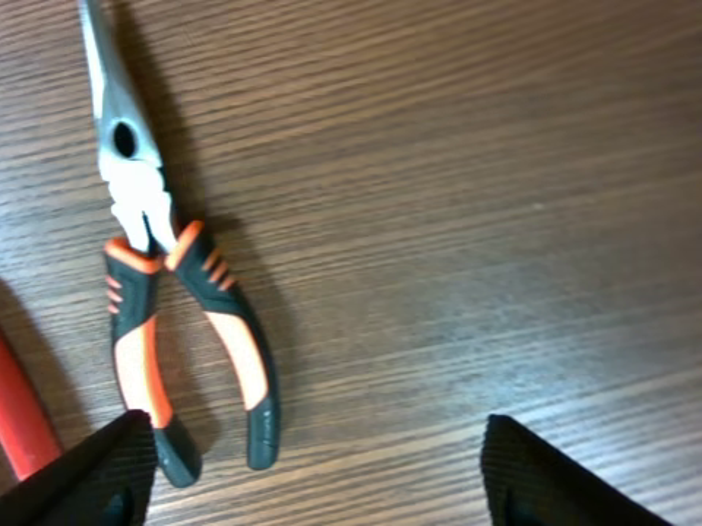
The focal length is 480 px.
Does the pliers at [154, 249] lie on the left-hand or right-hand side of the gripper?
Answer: The pliers at [154, 249]? left.
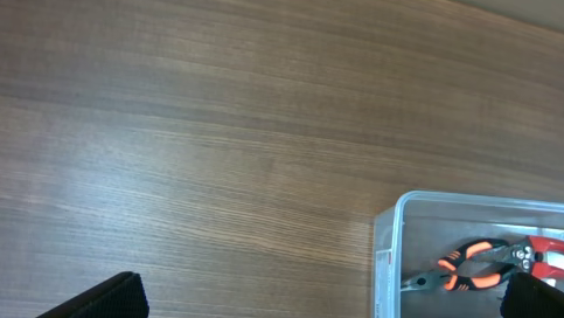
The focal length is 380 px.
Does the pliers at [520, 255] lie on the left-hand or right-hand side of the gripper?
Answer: The pliers at [520, 255]? right.
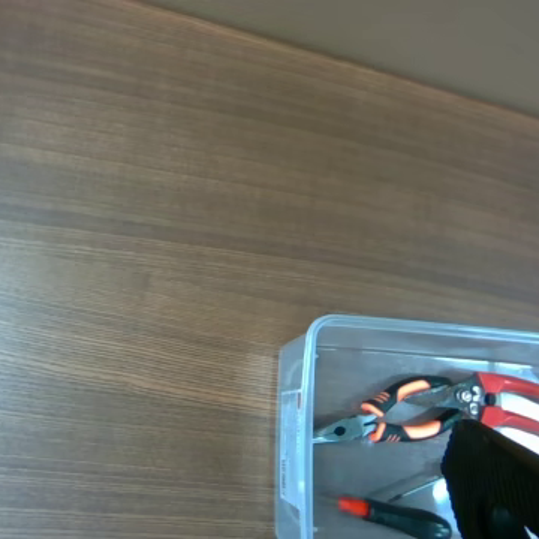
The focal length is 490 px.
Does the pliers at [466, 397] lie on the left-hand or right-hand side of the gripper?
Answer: The pliers at [466, 397]? right.
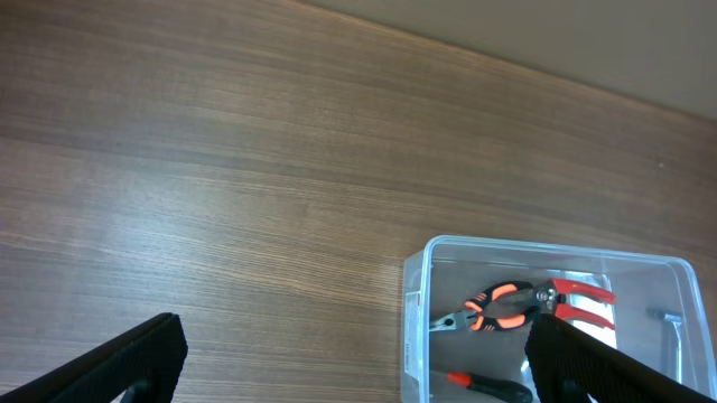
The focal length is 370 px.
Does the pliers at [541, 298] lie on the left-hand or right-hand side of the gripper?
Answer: The pliers at [541, 298]? right.
